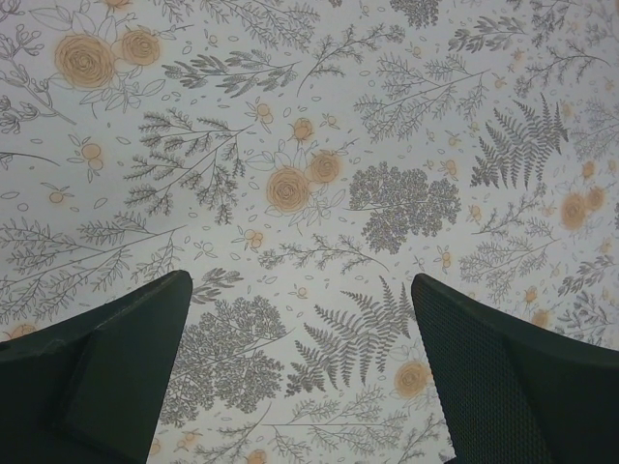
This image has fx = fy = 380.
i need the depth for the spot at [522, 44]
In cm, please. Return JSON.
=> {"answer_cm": 41}
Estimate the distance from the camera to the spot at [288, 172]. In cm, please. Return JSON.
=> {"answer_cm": 33}
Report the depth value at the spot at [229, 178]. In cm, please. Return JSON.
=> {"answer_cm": 32}
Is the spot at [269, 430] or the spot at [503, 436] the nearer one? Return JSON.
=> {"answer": "spot at [503, 436]"}
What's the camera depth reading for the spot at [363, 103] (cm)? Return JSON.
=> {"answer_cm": 35}
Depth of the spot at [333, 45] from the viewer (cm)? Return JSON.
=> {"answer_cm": 34}
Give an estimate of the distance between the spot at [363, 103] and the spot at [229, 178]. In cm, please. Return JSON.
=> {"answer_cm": 14}
